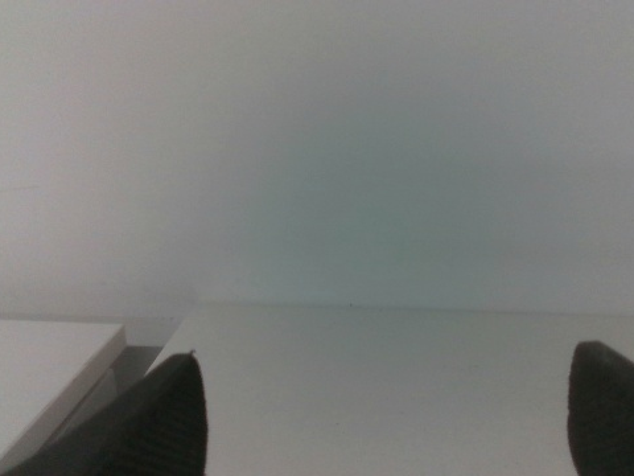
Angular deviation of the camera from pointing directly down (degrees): 72
